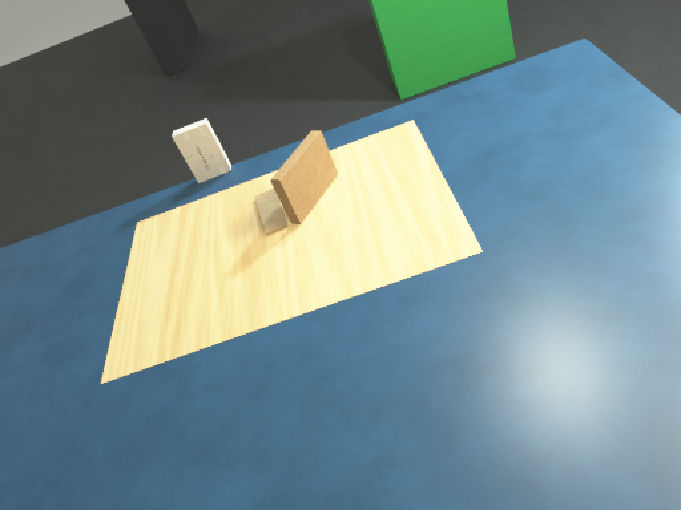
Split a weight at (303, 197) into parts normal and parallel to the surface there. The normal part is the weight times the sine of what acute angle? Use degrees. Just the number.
0
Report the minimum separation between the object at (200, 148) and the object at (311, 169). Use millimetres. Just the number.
175
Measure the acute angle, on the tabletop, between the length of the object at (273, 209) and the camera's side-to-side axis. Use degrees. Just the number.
75
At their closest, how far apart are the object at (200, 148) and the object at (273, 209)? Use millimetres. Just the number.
107
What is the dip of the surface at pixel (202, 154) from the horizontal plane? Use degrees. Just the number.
90
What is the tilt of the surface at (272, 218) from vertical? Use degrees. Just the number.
90
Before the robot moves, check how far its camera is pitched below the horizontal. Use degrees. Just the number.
38
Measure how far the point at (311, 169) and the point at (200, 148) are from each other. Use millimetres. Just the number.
212
